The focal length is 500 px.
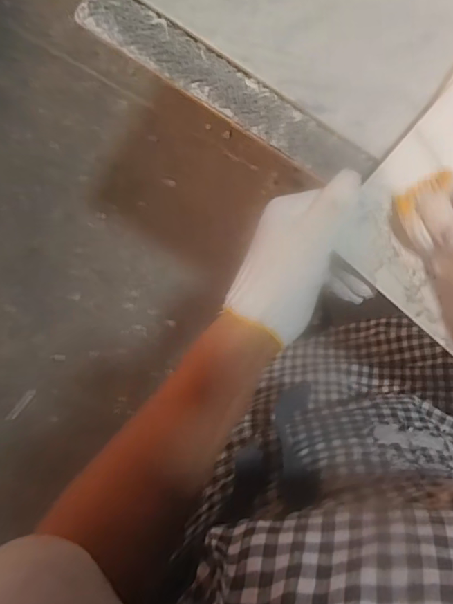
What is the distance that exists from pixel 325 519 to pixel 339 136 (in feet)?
0.890

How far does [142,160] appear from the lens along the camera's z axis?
3.840 ft

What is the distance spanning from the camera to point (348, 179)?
12.78 inches

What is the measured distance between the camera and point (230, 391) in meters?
0.333

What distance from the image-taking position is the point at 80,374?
1.250 m

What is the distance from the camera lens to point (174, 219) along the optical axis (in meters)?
1.238

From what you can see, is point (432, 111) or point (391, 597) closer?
point (391, 597)

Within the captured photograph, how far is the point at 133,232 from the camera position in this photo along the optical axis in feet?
3.947

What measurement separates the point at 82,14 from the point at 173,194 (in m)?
0.816

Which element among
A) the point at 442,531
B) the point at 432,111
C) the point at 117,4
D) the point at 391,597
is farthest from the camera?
the point at 117,4

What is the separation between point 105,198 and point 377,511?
103.2 centimetres

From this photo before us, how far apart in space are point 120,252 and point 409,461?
0.956 metres

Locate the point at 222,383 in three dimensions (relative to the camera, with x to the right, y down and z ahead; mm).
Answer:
(3, 51, 329)

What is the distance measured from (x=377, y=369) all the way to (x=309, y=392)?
3.16 inches

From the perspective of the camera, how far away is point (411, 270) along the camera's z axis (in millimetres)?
328

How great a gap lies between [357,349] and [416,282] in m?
0.226

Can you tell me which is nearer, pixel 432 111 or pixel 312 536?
pixel 312 536

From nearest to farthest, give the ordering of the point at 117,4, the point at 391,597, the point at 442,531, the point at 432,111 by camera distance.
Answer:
the point at 391,597 → the point at 442,531 → the point at 432,111 → the point at 117,4

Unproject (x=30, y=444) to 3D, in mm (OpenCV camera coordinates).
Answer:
(-429, 330, 1331)

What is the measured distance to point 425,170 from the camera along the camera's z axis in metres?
0.320

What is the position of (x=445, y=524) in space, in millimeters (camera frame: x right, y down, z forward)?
(98, 98, 207)

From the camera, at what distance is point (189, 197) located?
4.087 ft
